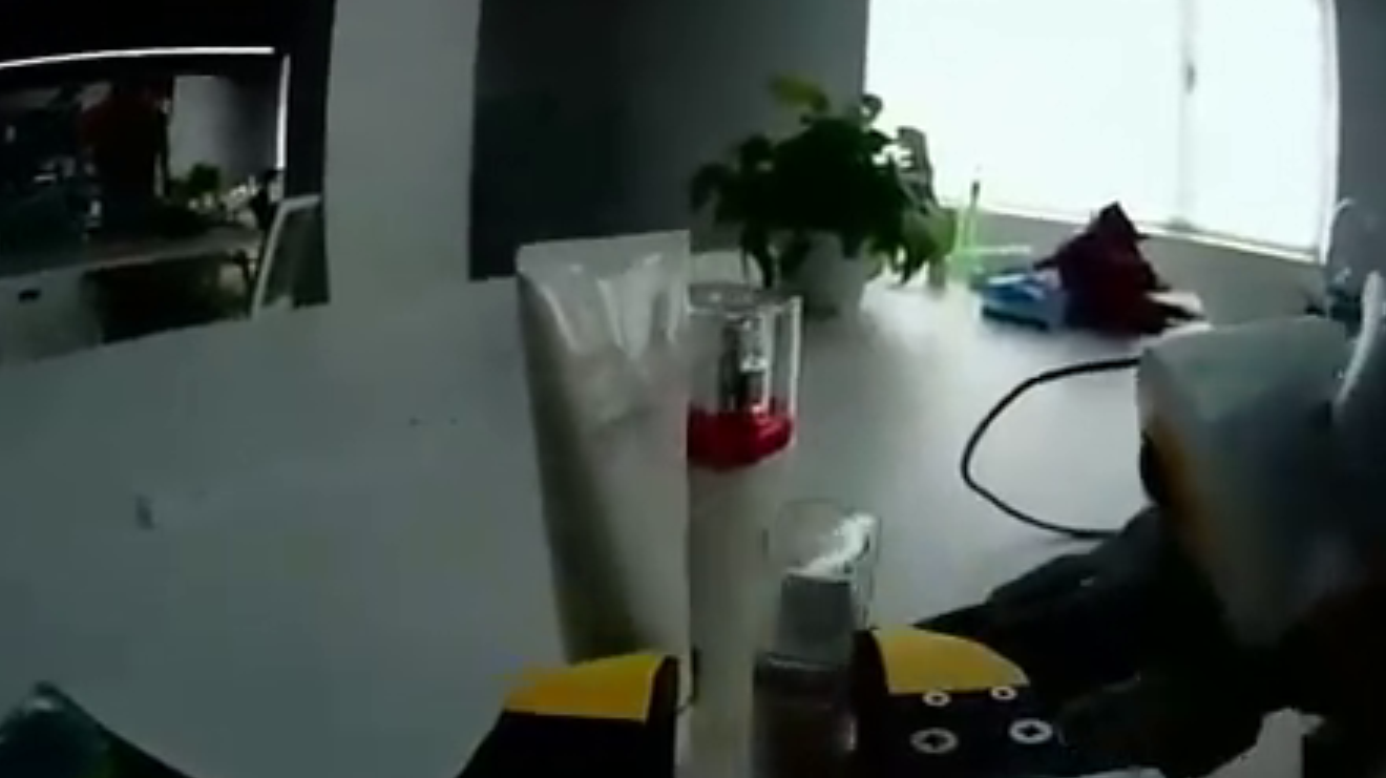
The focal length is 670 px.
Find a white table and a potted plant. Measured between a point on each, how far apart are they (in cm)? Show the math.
White table: at (266, 518), depth ≈ 32.3 cm
Potted plant: at (833, 171), depth ≈ 90.9 cm
Offset across the image ≈ 53.3 cm
Depth offset = 90.9 − 32.3 = 58.6 cm
Straight-line distance = √(offset across the image² + depth offset²) = √(53.3² + 58.6²) = 79.2 cm
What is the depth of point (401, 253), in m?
2.55
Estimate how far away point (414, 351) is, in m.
0.70
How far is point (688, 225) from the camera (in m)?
2.91
